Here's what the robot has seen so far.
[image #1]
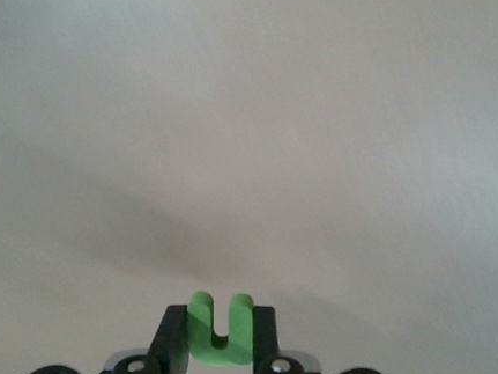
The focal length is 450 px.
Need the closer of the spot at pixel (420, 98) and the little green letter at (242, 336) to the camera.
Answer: the little green letter at (242, 336)
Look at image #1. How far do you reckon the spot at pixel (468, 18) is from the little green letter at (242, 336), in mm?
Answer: 162 millimetres
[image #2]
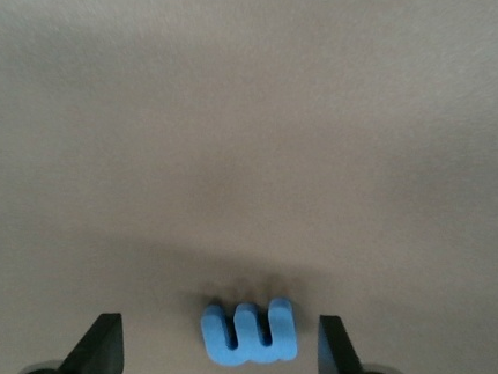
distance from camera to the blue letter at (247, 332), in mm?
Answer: 171 millimetres
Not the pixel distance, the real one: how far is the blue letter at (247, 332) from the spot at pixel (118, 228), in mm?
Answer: 65 millimetres
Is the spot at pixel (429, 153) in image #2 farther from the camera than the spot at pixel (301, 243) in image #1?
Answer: no
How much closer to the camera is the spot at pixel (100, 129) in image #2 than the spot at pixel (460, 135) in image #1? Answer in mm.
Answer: 30 millimetres
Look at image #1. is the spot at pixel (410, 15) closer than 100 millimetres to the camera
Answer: no
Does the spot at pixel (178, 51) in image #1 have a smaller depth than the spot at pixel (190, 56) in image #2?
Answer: no
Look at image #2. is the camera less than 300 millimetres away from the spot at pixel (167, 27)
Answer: yes
